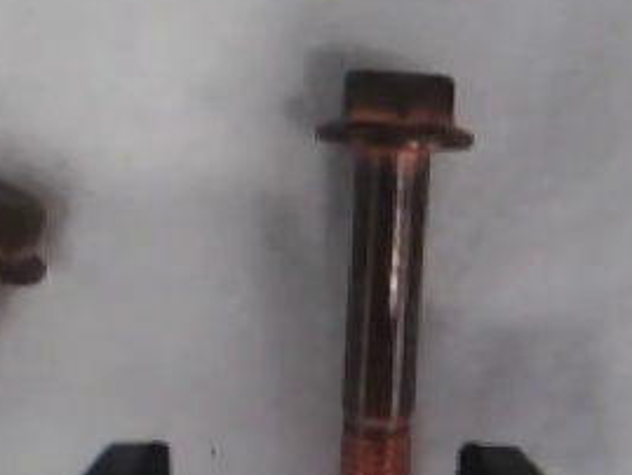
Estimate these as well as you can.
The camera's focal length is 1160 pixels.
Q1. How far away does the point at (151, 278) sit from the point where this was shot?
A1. 15.6 centimeters

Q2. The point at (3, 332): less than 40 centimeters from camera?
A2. yes

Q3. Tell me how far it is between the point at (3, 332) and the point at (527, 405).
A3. 7.2 centimeters

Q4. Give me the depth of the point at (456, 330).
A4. 15.9 centimeters

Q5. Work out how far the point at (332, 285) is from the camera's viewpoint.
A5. 15.8 centimeters

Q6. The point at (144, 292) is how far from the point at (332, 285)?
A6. 2.5 centimeters

